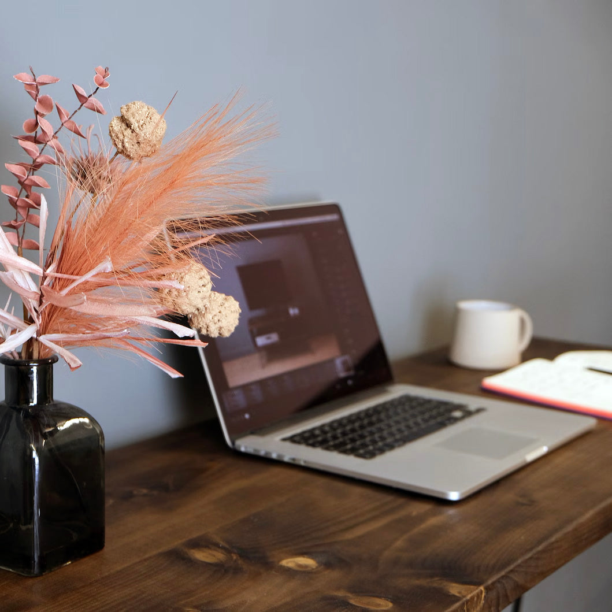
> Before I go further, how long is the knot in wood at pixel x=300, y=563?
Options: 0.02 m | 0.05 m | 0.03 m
0.03 m
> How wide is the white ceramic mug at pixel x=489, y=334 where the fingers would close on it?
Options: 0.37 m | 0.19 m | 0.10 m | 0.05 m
0.10 m
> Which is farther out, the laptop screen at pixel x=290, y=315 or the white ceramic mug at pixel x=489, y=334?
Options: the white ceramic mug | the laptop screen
the white ceramic mug
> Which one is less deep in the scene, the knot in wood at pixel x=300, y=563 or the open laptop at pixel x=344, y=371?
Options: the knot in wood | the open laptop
the knot in wood
